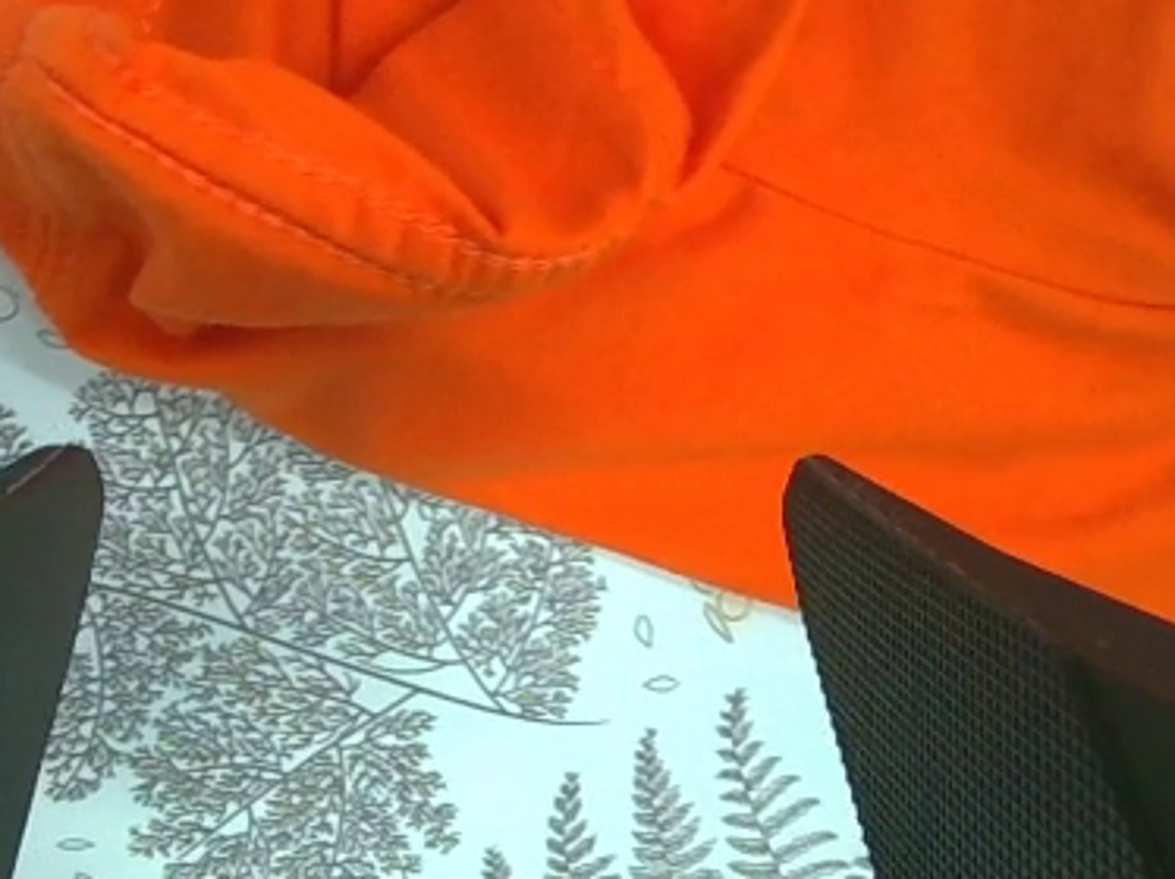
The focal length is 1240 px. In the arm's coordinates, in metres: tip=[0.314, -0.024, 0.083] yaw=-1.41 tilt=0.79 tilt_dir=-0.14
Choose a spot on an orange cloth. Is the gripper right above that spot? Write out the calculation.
Orange cloth: at (611, 42)
Going straight down, the gripper lands at: (346, 407)
Error right in the image ≈ 0.034 m
Error up in the image ≈ 0.056 m
Image right, in the arm's axes = (cos(yaw), sin(yaw)) = (cos(-1.41), sin(-1.41)) = (0.160, -0.987)
Image up, in the arm's axes = (-sin(yaw), cos(yaw)) = (0.987, 0.160)
Move = error right * image right + error up * image up = 0.034 * (0.160, -0.987) + 0.056 * (0.987, 0.160) = (0.061, -0.025) m
Target = tip + move = (0.314, -0.024) + (0.061, -0.025) = (0.375, -0.049) m
Distance to move = sqrt(0.061^2 + (-0.025)^2) = 0.066 m
Lined up (within 0.02 m)? 0.066 >= 0.02, so no
